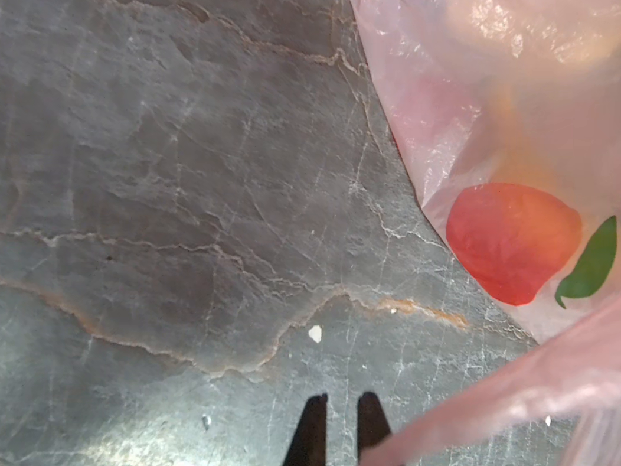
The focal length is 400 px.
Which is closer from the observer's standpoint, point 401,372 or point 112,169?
point 112,169

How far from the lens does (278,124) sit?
15.8 cm

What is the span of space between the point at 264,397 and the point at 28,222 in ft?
0.320

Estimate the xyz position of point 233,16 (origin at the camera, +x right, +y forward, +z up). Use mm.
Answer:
(-29, 149, 78)

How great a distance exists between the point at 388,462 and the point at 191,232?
0.100 meters

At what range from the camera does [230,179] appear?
0.152 meters

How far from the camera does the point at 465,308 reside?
19.7 centimetres

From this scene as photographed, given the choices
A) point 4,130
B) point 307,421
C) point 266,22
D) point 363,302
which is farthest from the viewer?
point 363,302

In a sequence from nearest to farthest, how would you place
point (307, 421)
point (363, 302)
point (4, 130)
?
point (307, 421) → point (4, 130) → point (363, 302)

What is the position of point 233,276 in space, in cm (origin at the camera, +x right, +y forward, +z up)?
(-2.8, 15.4, -1.4)

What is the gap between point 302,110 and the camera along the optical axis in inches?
6.34

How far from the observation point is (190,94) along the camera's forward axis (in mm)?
145

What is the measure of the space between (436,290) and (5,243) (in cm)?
16.6

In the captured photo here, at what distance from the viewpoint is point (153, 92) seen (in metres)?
0.141

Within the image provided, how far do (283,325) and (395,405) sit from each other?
65 mm

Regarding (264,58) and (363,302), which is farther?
(363,302)

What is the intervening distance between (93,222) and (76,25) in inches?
2.39

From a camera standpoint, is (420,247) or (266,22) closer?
(266,22)

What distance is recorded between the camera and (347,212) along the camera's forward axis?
0.560 ft

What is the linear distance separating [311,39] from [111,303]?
4.68 inches

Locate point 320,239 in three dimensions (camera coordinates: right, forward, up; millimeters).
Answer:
(5, 167, -2)

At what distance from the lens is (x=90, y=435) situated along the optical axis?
0.460 feet

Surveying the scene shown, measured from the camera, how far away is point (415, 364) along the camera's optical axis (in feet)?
0.613
